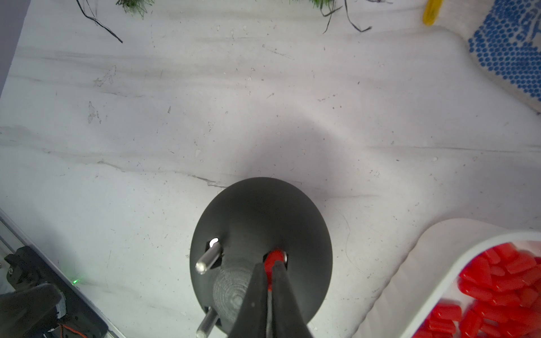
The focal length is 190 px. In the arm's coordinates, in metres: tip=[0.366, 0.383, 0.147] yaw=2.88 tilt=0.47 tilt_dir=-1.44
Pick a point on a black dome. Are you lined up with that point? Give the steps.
Black dome: at (263, 210)
Where the gripper would land: (274, 253)
Offset right in the image ≈ -0.009 m
Offset up in the image ≈ 0.021 m
Image right, in the arm's axes = (cos(yaw), sin(yaw)) = (cos(2.88), sin(2.88)) = (-0.966, 0.259)
Image up, in the arm's axes = (-sin(yaw), cos(yaw)) = (-0.259, -0.966)
Move = offset right × image right + offset up × image up = -0.009 × (-0.966, 0.259) + 0.021 × (-0.259, -0.966) = (0.003, -0.023) m
Goal = tip + move = (0.366, 0.383) + (0.003, -0.023) = (0.369, 0.360) m
Distance to move = √(0.003² + (-0.023)²) = 0.023 m
Lined up (within 0.02 m)? 0.023 ≥ 0.02, so no
